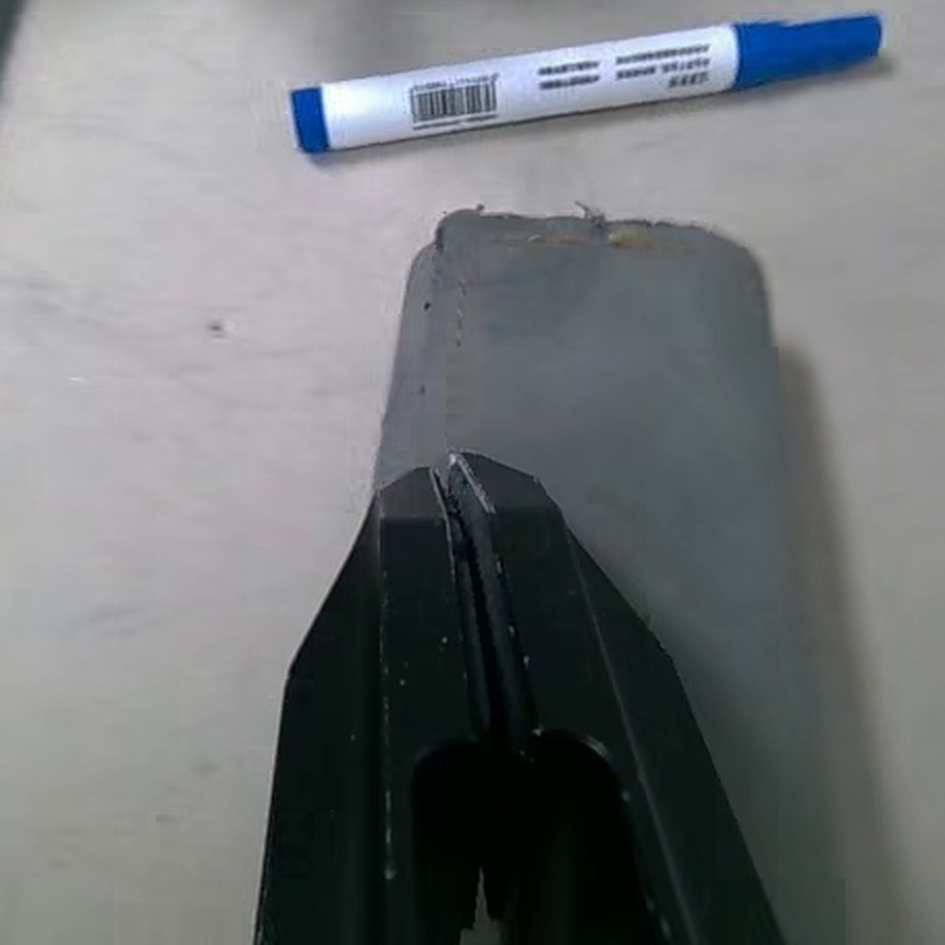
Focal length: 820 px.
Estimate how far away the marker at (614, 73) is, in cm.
16.9
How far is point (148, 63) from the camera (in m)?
0.20
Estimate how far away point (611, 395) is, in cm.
10.8
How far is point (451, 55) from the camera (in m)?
0.19
